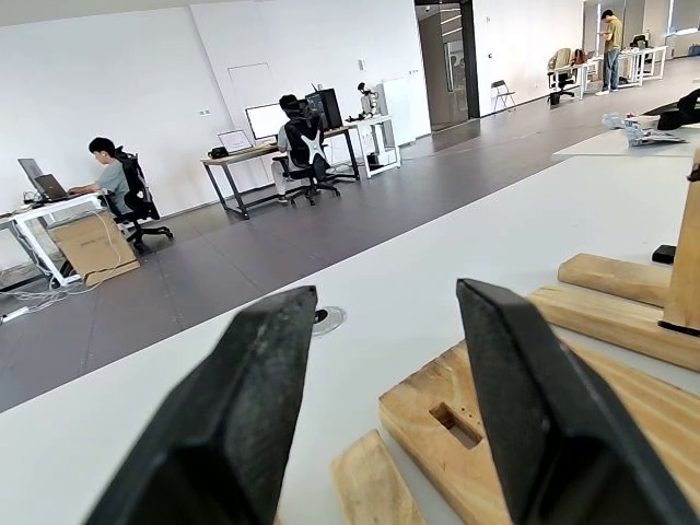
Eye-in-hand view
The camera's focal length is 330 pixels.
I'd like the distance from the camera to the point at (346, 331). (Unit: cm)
Its depth is about 33.8 centimeters.
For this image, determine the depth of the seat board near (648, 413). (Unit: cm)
About 17.7 centimeters from the camera.
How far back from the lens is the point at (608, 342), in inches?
Roughly 9.8 inches.
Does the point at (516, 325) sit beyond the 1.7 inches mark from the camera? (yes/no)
yes
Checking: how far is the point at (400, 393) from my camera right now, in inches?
It's 8.7 inches away.
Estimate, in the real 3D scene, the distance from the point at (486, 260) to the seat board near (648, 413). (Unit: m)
My estimate is 0.248 meters.
